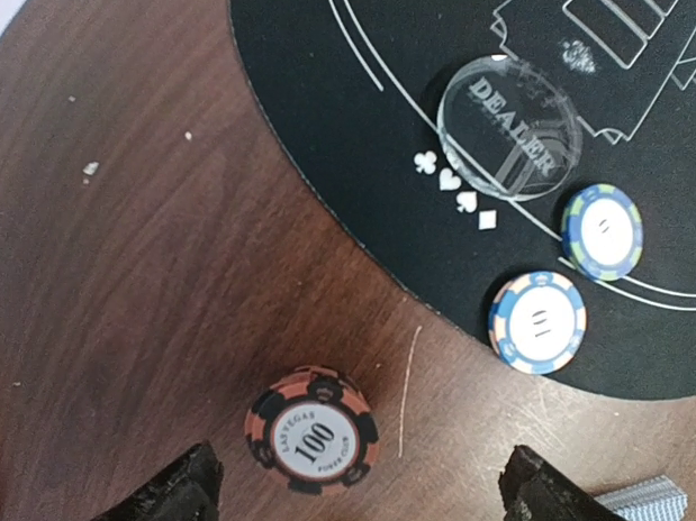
the depth at the red-and-black chip?
The distance between the lens and the red-and-black chip is 107 mm.
Point to a blue-and-orange chip.
<538, 321>
Quick one: depth of the spot at <645, 265>?
The distance from the camera to the spot at <645, 265> is 134 mm.
Where in the image do you see the black mat, and how far from the camera (in mm)?
<358, 107>, 143 mm
